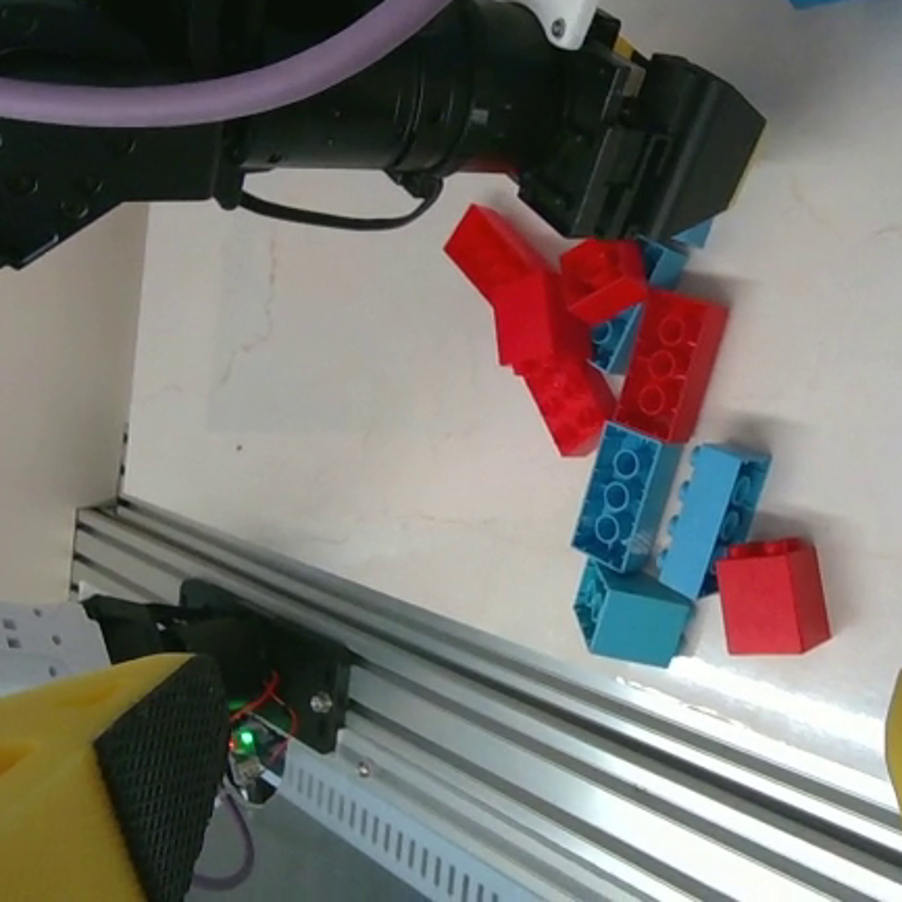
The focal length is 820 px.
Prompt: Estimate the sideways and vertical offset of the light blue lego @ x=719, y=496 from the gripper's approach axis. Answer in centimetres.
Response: Right: 6.9cm, down: 11.3cm.

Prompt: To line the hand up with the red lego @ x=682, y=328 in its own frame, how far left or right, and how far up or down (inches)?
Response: Right: 2.3in, down: 2.4in.

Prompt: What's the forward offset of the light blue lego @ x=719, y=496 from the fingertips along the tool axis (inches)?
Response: Roughly 8.4in.

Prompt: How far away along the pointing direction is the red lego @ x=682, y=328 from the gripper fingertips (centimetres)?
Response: Roughly 26.7cm.

